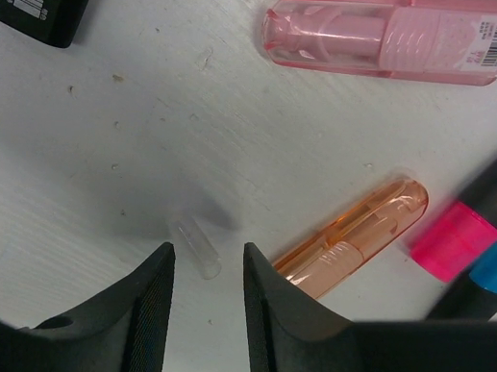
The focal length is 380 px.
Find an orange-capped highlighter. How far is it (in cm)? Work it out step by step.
Pixel: (319, 262)
Opposite edges: (341, 216), (370, 257)
Span in pixels = √((370 - 341)² + (257 - 216)²) = 50 px
Physical span ≈ 2.2 cm
Distance = focal length · physical span / span in pixels = 380 · 2.2 / 50 = 16.7 cm
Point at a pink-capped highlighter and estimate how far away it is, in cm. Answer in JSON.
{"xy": [459, 40], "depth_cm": 11.7}
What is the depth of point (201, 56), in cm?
12.2
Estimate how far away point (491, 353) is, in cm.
3.2
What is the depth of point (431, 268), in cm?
17.0
